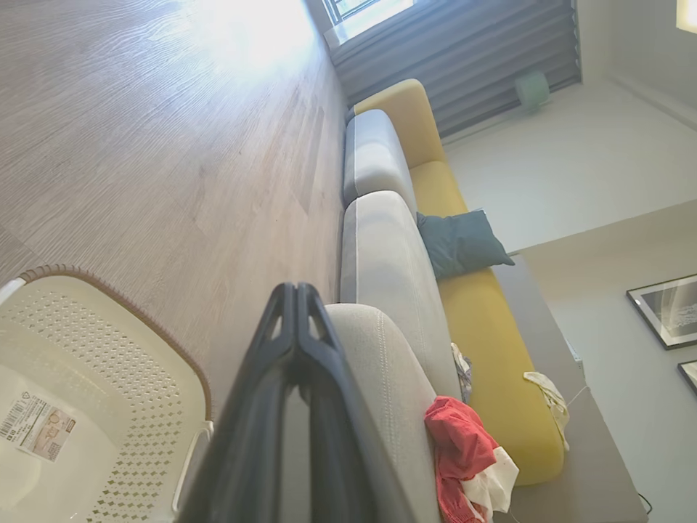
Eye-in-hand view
Q: the depth at pixel (528,161) (m)? Tell me briefly.
A: 3.10 m from the camera.
Q: Compute the depth of the yellow backrest at (481,320) in camera coordinates. [m] Tell me briefly.
A: Looks like 1.79 m.
Q: the depth at the teal cushion at (459,243) (m)? Tell me briefly.
A: About 2.04 m from the camera.
Q: Pixel (523,171) vs pixel (109,241): is the first one farther from the camera?
A: yes
Q: Distance of pixel (696,264) from the lens (m)? Tell me briefly.
A: Approximately 2.29 m.
Q: Pixel (133,346) — depth (m)? Tell me briefly.
A: It's about 0.43 m away.
